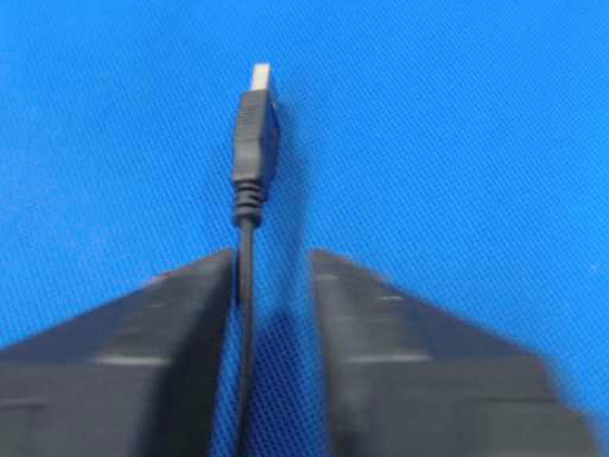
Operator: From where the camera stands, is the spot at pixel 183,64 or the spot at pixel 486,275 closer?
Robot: The spot at pixel 486,275 is nearer.
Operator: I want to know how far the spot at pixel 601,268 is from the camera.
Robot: 182mm from the camera.
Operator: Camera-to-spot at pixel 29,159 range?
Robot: The camera is 192mm from the spot at pixel 29,159.
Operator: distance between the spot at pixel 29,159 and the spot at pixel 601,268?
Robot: roughly 141mm
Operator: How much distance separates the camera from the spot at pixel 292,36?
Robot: It's about 216mm away.
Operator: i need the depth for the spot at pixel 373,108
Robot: The depth is 204mm.
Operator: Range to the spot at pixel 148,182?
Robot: 190mm from the camera.
